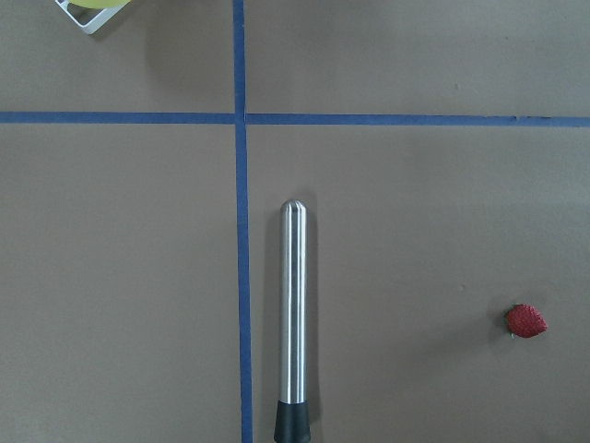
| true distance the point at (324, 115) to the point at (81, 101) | 0.210 m |
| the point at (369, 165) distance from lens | 0.395 m |
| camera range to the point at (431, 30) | 0.404 m |
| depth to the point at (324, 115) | 0.390 m |
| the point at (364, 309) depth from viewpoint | 0.393 m |
